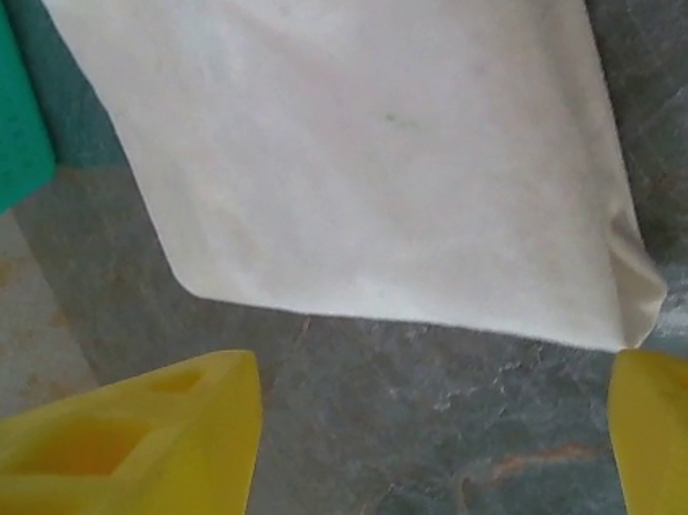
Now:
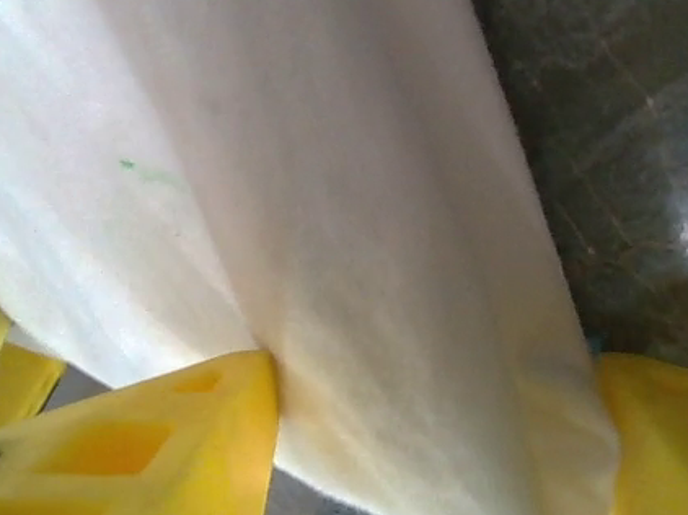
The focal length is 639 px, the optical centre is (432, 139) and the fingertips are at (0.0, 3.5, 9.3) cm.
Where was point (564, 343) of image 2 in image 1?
[631, 225]
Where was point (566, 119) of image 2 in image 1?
[638, 101]
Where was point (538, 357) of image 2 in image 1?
[619, 227]
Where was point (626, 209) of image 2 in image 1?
[667, 151]
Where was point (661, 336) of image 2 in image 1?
[683, 230]
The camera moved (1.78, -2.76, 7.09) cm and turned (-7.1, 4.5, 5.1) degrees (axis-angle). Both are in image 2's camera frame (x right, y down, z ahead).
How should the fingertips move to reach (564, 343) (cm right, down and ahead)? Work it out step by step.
In image 1: (631, 225)
Lens distortion: small
Corrected for the turn = (631, 225) rotated by (7.1, -4.5, -5.1) degrees = (579, 129)
Parallax in y = 129 - 343 = -214 px
Pixels from centre = 129 - 139 = -10 px
Depth = (focal length * move down - pixels from centre * move ahead) / parallax = (639 * (-2.76) - (-10) * 7.09) / (-214) = (-1763.64 - (-70.9)) / (-214) = -1692.74 / (-214) = 7.9 cm
Right of the camera = (x - centre x) * depth / focal length = (564 - 432) * 7.9 / 639 = 1.6 cm
Down from the camera = (y - centre y) * depth / focal length = (343 - 139) * 7.9 / 639 = 2.5 cm
Offset = (right, down, depth) - fingertips = (1.6, 2.5, 7.9) - (0.0, 3.5, 9.3) = (1.6, -1.0, -1.4) cm
Is that point where the fingertips would close? maybe
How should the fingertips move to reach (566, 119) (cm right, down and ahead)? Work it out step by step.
In image 1: (638, 101)
Lens distortion: small
Corrected for the turn = (638, 101) rotated by (7.1, -4.5, -5.1) degrees = (579, 6)
Parallax in y = 6 - 119 = -113 px
Pixels from centre = 6 - 139 = -133 px
Depth = (focal length * move down - pixels from centre * move ahead) / parallax = (639 * (-2.76) - (-133) * 7.09) / (-113) = (-1763.64 - (-942.97)) / (-113) = -820.67 / (-113) = 7.3 cm
Right of the camera = (x - centre x) * depth / focal length = (566 - 432) * 7.3 / 639 = 1.5 cm
Down from the camera = (y - centre y) * depth / focal length = (119 - 139) * 7.3 / 639 = -0.2 cm
Offset = (right, down, depth) - fingertips = (1.5, -0.2, 7.3) - (0.0, 3.5, 9.3) = (1.5, -3.7, -2.0) cm
Is that point where the fingertips would close? no
